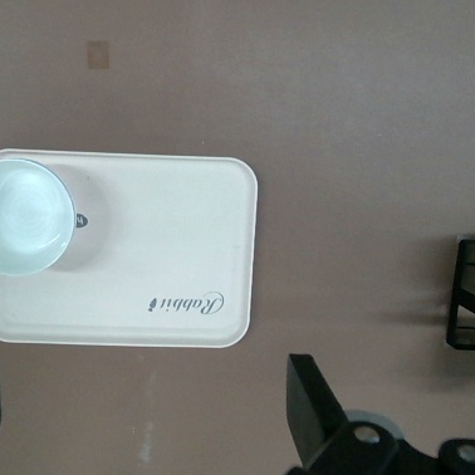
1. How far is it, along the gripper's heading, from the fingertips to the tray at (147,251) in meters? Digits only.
0.391
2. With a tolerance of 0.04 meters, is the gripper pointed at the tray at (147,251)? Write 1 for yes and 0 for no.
0
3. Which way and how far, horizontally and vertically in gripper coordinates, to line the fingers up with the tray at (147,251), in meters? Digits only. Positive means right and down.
(-0.023, 0.053)
